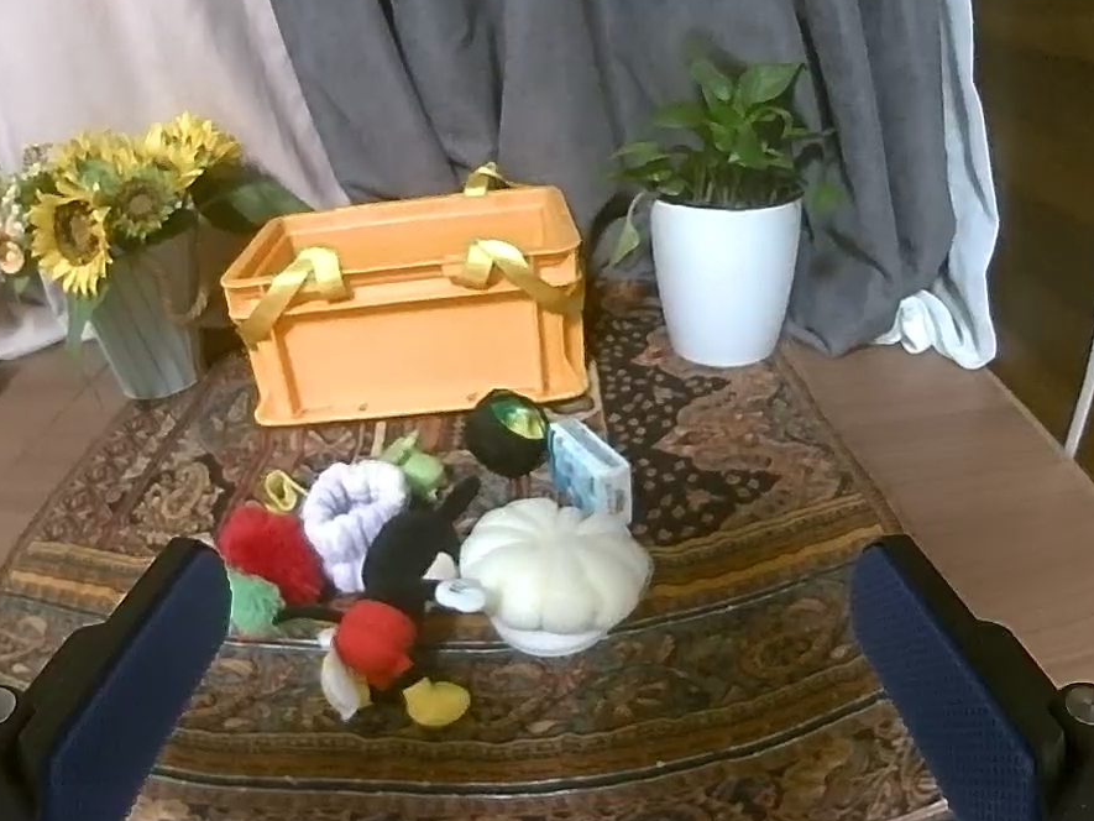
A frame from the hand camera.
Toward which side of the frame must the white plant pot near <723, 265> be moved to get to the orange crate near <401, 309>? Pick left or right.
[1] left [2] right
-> [1] left
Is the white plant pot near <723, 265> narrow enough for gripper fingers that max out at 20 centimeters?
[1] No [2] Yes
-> [2] Yes
